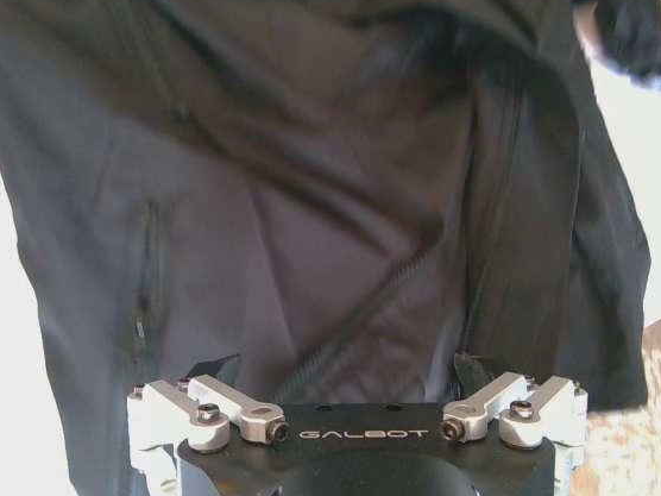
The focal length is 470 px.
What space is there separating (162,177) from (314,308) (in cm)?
10.8

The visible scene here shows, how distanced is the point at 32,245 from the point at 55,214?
0.065 feet

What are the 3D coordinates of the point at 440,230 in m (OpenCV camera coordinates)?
(0.069, -0.011, 0.295)

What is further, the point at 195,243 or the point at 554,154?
the point at 554,154

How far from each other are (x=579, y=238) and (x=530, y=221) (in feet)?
0.13

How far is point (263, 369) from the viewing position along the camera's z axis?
25.2cm

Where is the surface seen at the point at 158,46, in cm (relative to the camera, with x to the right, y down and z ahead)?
(-10.2, -11.9, 27.7)

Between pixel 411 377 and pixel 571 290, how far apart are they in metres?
0.12

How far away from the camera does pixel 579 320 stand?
31.2cm

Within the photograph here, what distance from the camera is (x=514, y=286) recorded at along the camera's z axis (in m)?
0.30

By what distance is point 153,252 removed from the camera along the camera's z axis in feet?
0.80

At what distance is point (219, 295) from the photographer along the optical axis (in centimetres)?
24.6

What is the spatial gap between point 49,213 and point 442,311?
0.23 m

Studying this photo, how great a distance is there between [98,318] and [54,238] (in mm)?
48

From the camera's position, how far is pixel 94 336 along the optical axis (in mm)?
245

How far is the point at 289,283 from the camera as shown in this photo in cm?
25.8

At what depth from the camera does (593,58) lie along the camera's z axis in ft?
1.40

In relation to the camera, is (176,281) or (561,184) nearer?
(176,281)

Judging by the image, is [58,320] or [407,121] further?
[407,121]

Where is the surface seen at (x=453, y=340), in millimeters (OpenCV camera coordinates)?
(76, 58, 291)

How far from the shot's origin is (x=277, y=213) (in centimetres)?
26.1
